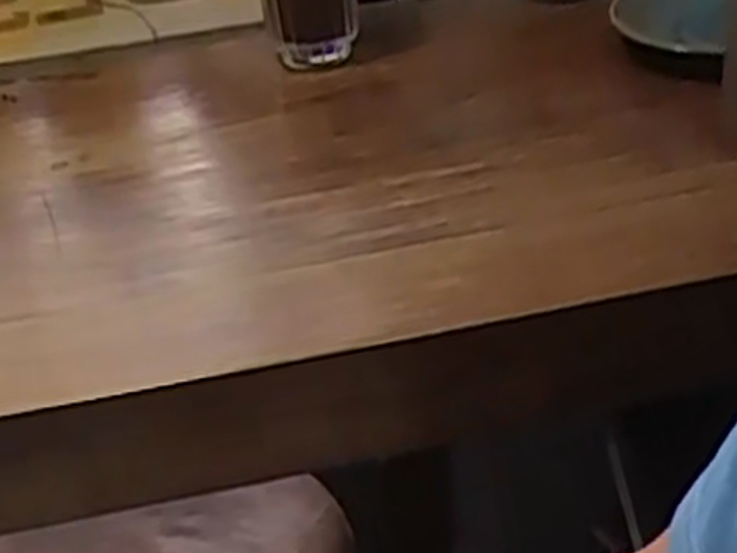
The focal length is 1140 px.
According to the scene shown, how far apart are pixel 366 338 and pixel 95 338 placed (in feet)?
0.436

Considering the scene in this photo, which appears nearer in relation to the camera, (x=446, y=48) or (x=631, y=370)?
(x=631, y=370)

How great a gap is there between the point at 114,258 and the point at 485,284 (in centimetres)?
20.1

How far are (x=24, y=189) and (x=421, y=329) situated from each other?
0.295 metres

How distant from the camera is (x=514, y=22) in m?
0.834

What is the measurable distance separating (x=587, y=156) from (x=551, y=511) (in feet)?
2.357

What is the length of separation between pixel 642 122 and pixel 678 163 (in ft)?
0.190

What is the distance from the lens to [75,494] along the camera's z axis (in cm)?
56.6

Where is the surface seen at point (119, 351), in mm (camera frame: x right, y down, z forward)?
(-119, 36, 543)

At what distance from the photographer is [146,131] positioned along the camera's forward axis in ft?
2.414

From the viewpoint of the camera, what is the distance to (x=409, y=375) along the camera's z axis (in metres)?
0.559

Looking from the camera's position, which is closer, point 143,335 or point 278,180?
point 143,335

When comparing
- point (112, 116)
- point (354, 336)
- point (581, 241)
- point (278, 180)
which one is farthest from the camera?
point (112, 116)

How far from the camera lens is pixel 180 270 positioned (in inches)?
23.52

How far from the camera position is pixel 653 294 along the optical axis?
550 millimetres

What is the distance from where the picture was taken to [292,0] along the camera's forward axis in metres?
0.786

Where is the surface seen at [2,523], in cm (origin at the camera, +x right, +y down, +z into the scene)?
(-18.6, 12.5, 57.2)

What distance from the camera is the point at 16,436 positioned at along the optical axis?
0.527 metres

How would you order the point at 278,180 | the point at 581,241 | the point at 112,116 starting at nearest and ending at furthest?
the point at 581,241 → the point at 278,180 → the point at 112,116

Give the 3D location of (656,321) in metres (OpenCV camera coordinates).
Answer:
(0.143, 0.023, 0.565)

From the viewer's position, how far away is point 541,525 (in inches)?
51.13

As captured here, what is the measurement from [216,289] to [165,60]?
0.310 meters

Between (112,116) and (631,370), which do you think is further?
(112,116)
